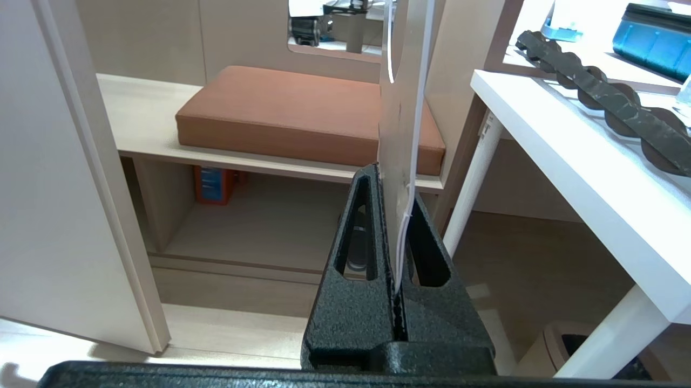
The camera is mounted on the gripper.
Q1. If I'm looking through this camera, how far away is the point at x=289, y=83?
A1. 1.131 m

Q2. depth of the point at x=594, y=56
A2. 0.957 m

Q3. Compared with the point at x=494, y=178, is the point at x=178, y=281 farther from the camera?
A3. no

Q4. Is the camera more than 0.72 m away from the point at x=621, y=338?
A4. no

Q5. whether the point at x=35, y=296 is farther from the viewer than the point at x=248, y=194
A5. no

